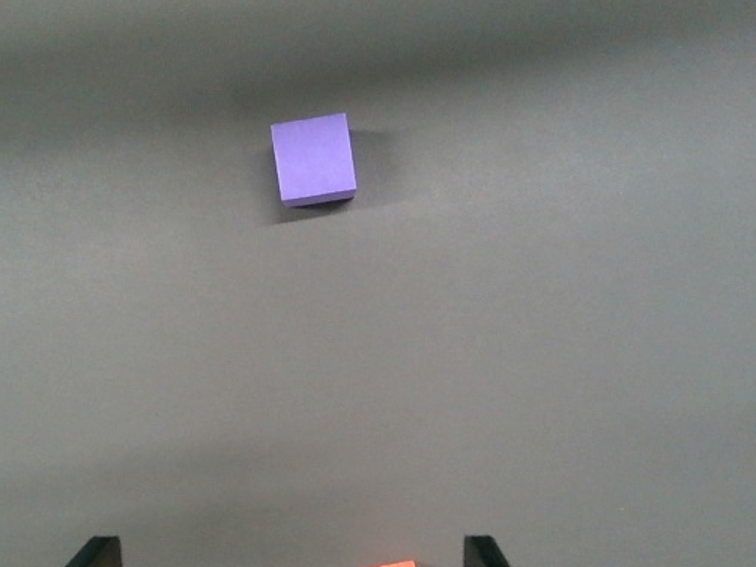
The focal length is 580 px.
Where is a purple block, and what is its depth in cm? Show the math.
Position in the image: (313, 149)
Edges: (307, 119), (320, 201)
Apparent span = sqrt((320 - 307)**2 + (201 - 119)**2) = 83 px
Real span ~ 6.4 cm
Distance = focal length * real span / apparent span = 580 * 6.4 / 83 = 44.7 cm
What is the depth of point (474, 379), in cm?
54.2
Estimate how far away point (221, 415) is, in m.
0.56
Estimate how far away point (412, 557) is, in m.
0.57
